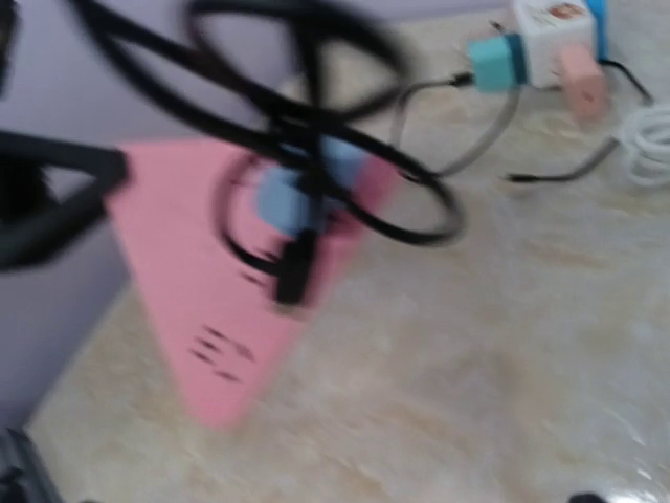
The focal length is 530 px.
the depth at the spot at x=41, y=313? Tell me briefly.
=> Seen from the camera, the spot at x=41, y=313 lies at a depth of 23.9 in.
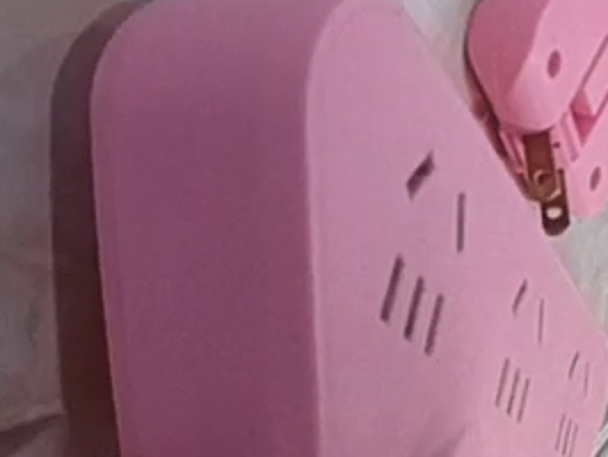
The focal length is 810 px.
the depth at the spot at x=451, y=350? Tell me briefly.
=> Seen from the camera, the spot at x=451, y=350 lies at a depth of 4.1 in.
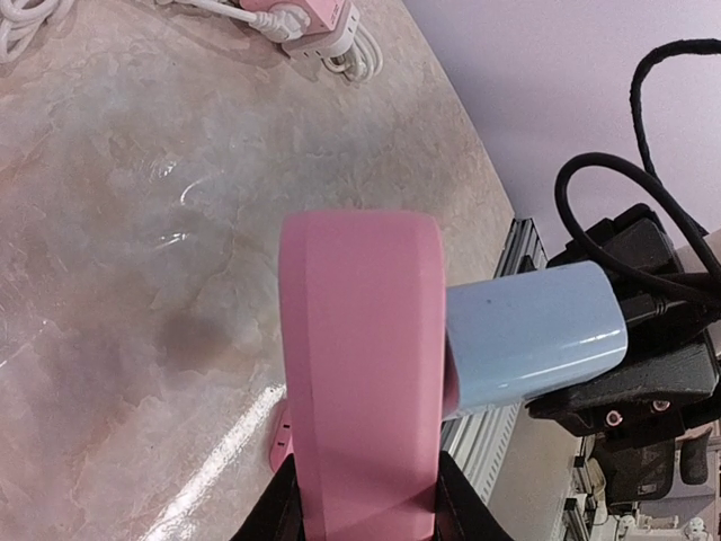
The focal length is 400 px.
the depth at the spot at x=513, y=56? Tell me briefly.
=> Seen from the camera, the spot at x=513, y=56 lies at a depth of 22.1 in.
